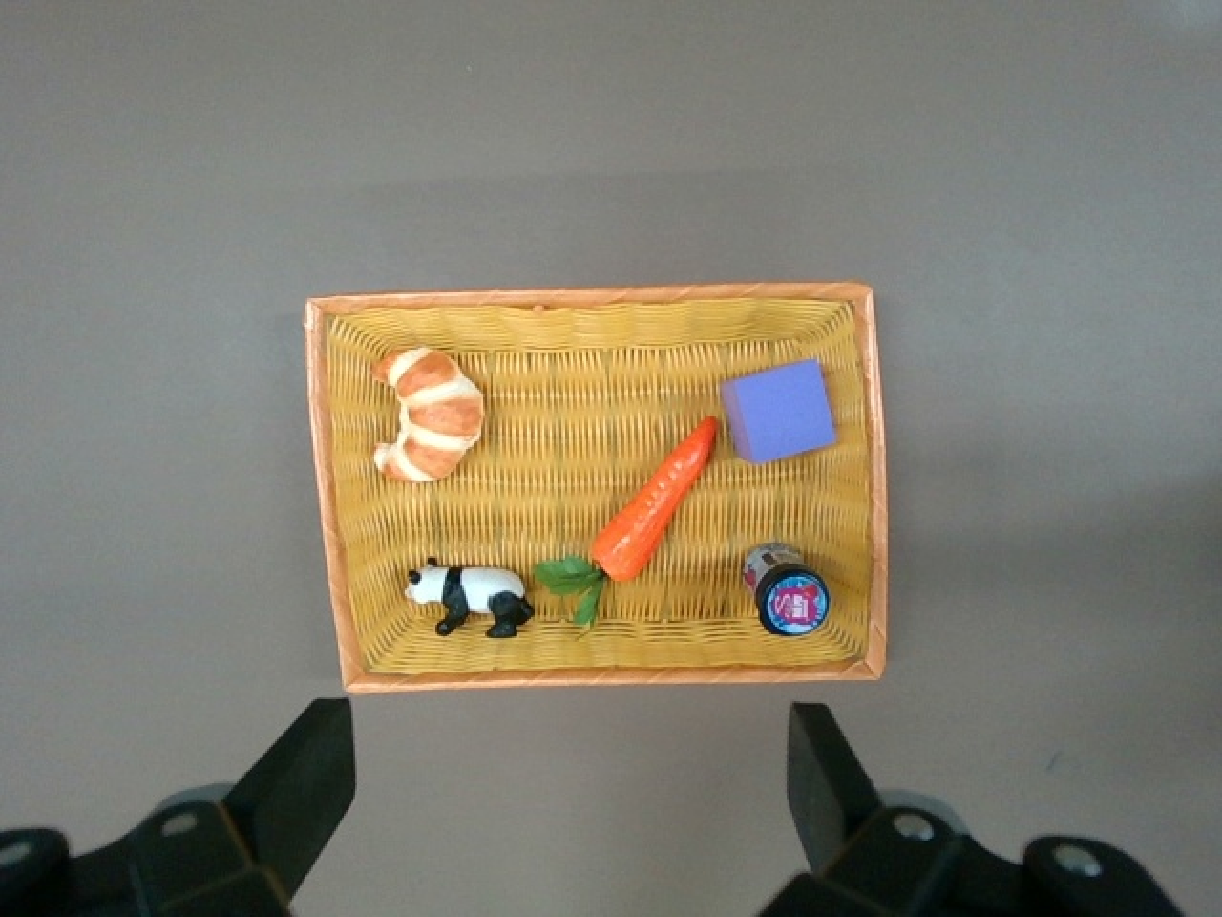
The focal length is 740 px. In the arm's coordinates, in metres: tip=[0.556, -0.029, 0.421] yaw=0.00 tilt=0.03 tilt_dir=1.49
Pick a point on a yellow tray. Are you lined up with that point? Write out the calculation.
Yellow tray: at (596, 381)
Going straight down, the gripper lands at: (604, 515)
Offset right in the image ≈ -0.003 m
Offset up in the image ≈ 0.104 m
Image right, in the arm's axes = (cos(yaw), sin(yaw)) = (cos(0.00), sin(0.00)) = (1.000, 0.000)
Image up, in the arm's axes = (-sin(yaw), cos(yaw)) = (0.000, 1.000)
Move = offset right · image right + offset up · image up = -0.003 · (1.000, 0.000) + 0.104 · (0.000, 1.000) = (-0.003, 0.104) m
New position = tip + move = (0.556, -0.029) + (-0.003, 0.104) = (0.553, 0.075) m
Distance to move = √((-0.003)² + 0.104²) = 0.104 m
Lined up (within 0.02 m)? 0.104 ≥ 0.02, so no
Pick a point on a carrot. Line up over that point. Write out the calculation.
Carrot: at (631, 539)
Going straight down, the gripper lands at: (604, 515)
Offset right in the image ≈ 0.021 m
Offset up in the image ≈ -0.014 m
Image right, in the arm's axes = (cos(yaw), sin(yaw)) = (cos(0.00), sin(0.00)) = (1.000, 0.000)
Image up, in the arm's axes = (-sin(yaw), cos(yaw)) = (0.000, 1.000)
Move = offset right · image right + offset up · image up = 0.021 · (1.000, 0.000) + (-0.014) · (0.000, 1.000) = (0.021, -0.014) m
New position = tip + move = (0.556, -0.029) + (0.021, -0.014) = (0.577, -0.043) m
Distance to move = √(0.021² + (-0.014)²) = 0.025 m
Lined up before the move (within 0.02 m)? 0.025 ≥ 0.02, so no
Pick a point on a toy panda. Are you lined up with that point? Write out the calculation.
Toy panda: at (485, 591)
Going straight down, the gripper lands at: (604, 515)
Offset right in the image ≈ -0.088 m
Offset up in the image ≈ -0.052 m
Image right, in the arm's axes = (cos(yaw), sin(yaw)) = (cos(0.00), sin(0.00)) = (1.000, 0.000)
Image up, in the arm's axes = (-sin(yaw), cos(yaw)) = (0.000, 1.000)
Move = offset right · image right + offset up · image up = -0.088 · (1.000, 0.000) + (-0.052) · (0.000, 1.000) = (-0.088, -0.052) m
New position = tip + move = (0.556, -0.029) + (-0.088, -0.052) = (0.468, -0.081) m
Distance to move = √((-0.088)² + (-0.052)²) = 0.102 m
Lined up (within 0.02 m)? 0.102 ≥ 0.02, so no
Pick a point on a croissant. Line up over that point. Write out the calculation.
Croissant: at (440, 400)
Going straight down, the gripper lands at: (604, 515)
Offset right in the image ≈ -0.113 m
Offset up in the image ≈ 0.090 m
Image right, in the arm's axes = (cos(yaw), sin(yaw)) = (cos(0.00), sin(0.00)) = (1.000, 0.000)
Image up, in the arm's axes = (-sin(yaw), cos(yaw)) = (0.000, 1.000)
Move = offset right · image right + offset up · image up = -0.113 · (1.000, 0.000) + 0.090 · (0.000, 1.000) = (-0.113, 0.090) m
New position = tip + move = (0.556, -0.029) + (-0.113, 0.090) = (0.443, 0.061) m
Distance to move = √((-0.113)² + 0.090²) = 0.144 m
Lined up before the move (within 0.02 m)? 0.144 ≥ 0.02, so no
